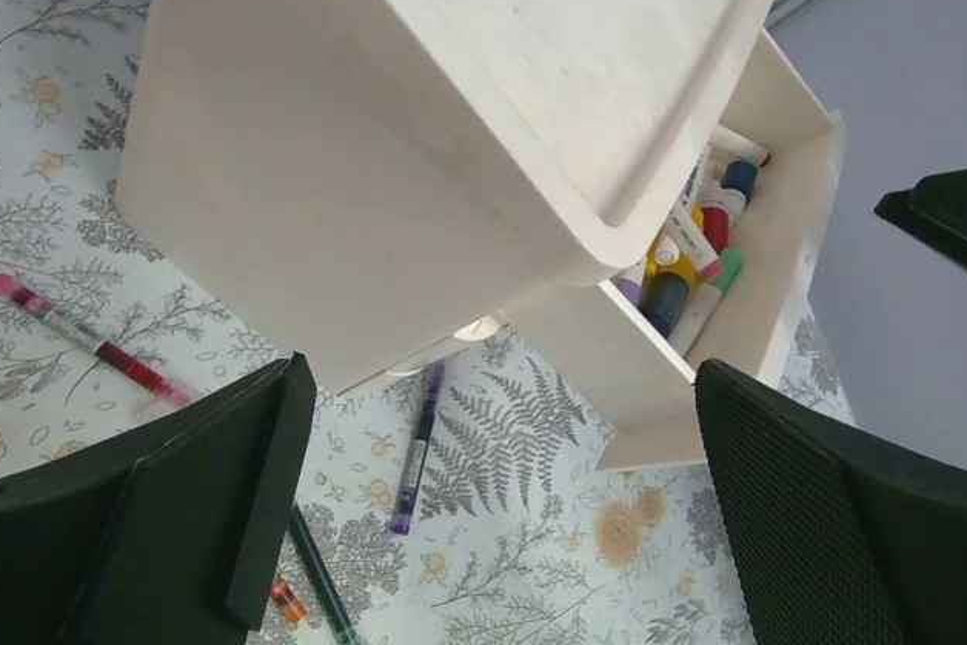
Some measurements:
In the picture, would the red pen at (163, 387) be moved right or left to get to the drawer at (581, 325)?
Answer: Right
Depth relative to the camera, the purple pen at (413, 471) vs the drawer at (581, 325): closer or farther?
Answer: Farther
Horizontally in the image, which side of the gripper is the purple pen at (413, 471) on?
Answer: Left
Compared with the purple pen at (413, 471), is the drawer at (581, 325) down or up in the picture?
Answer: Up
